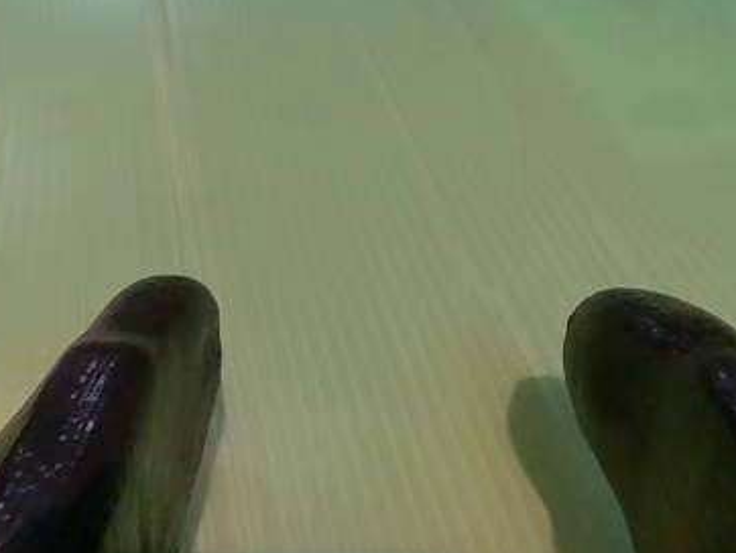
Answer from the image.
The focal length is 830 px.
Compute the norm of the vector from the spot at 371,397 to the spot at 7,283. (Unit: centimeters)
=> 6.7 centimeters
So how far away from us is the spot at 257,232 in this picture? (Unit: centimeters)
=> 15.7 centimeters
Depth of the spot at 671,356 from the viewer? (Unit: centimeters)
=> 8.3 centimeters
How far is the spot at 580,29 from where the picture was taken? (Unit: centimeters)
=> 22.9 centimeters
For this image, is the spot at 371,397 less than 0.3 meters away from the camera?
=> yes
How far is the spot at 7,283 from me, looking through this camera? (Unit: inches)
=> 5.6 inches
